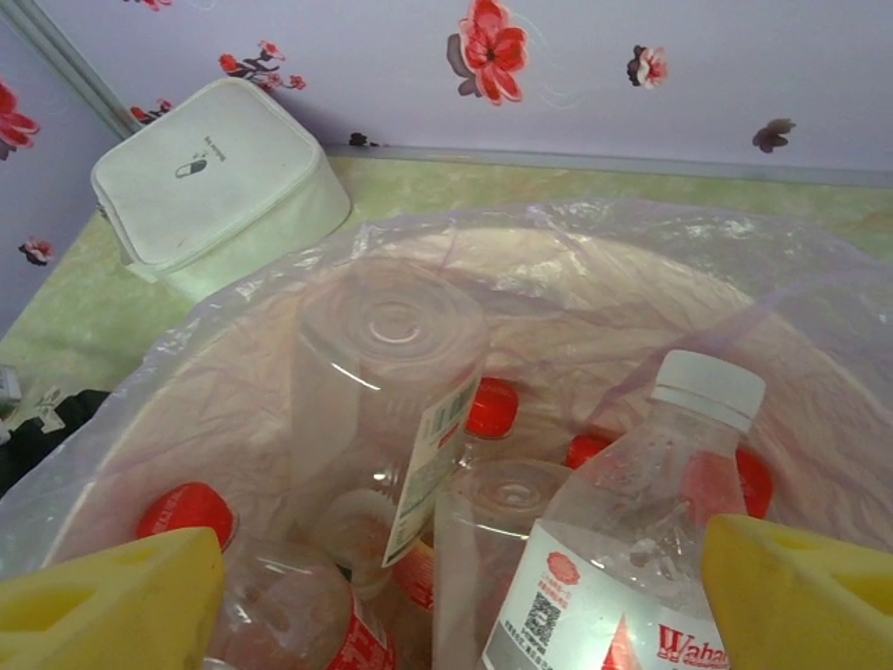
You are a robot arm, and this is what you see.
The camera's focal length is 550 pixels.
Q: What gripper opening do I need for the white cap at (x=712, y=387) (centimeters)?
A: 1.8 cm
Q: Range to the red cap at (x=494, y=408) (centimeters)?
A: 26.7 cm
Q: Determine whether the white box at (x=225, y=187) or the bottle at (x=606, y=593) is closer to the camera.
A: the bottle
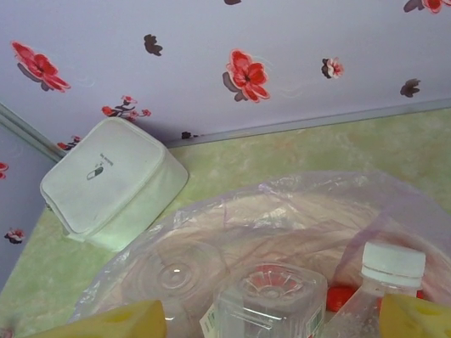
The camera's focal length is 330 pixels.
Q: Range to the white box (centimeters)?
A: 61.4 cm
